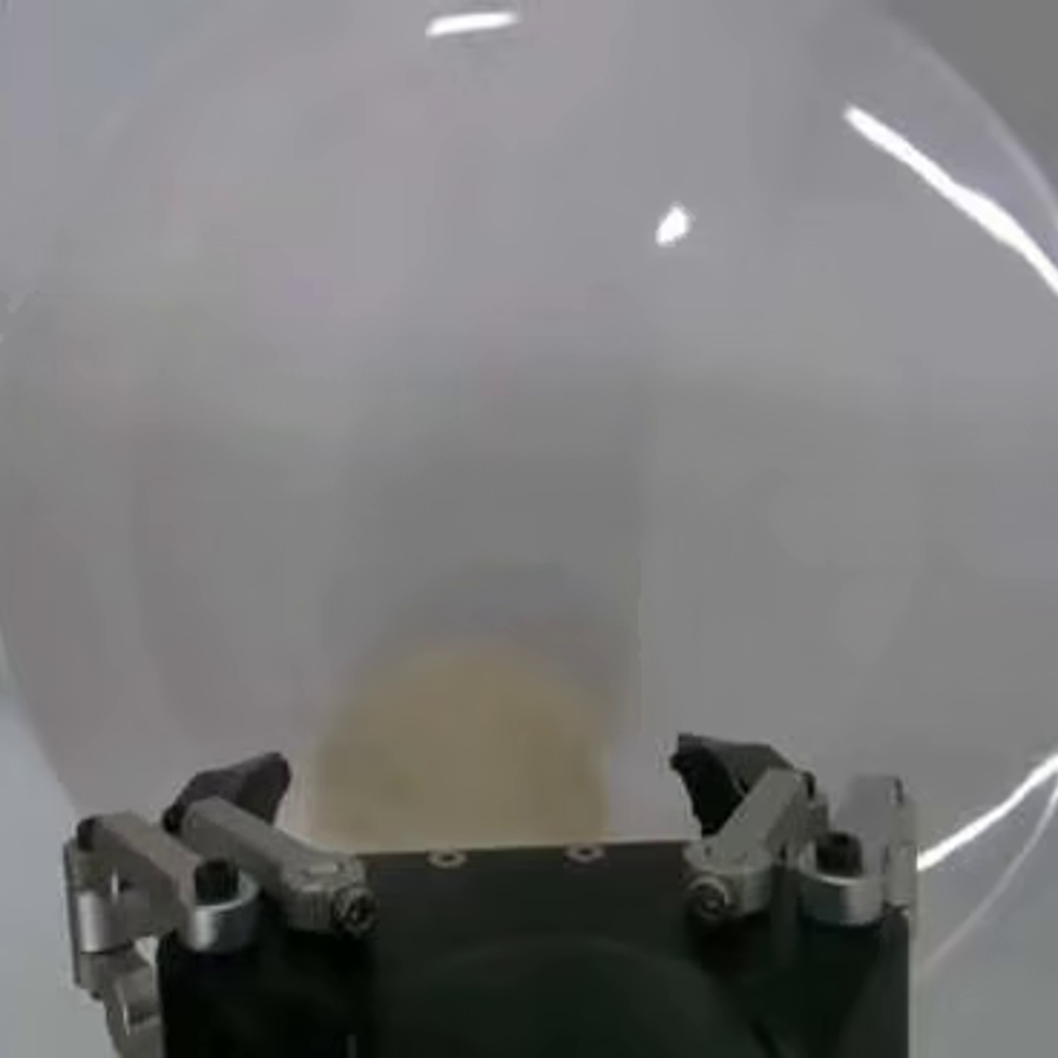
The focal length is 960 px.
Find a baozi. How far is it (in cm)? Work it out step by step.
Position in the image: (464, 746)
Endpoints: (320, 750), (605, 750)
Span in pixels = 605 - 320 = 285 px
Real span ≈ 7.5 cm
Distance = focal length · real span / span in pixels = 960 · 7.5 / 285 = 25.3 cm
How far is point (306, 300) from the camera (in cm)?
26.4
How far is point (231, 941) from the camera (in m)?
0.140
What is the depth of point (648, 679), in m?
0.257
